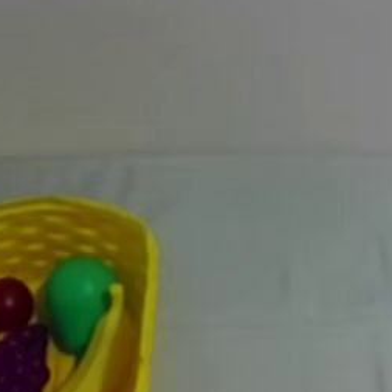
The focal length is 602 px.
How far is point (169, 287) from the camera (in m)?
0.584
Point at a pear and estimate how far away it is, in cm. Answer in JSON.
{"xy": [76, 299], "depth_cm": 50.5}
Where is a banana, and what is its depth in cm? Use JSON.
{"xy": [73, 391], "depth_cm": 47.2}
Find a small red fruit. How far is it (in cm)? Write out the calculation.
Pixel: (6, 299)
Endpoints: (6, 277), (6, 330)
Size in the image = 330 - 277 = 53 px
Actual size ≈ 4.8 cm
Depth = focal length * actual size / size in the image = 602 * 4.8 / 53 = 54.5 cm
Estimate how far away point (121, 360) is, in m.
0.485
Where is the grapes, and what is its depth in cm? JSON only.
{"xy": [3, 391], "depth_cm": 46.9}
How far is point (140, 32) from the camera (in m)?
0.572
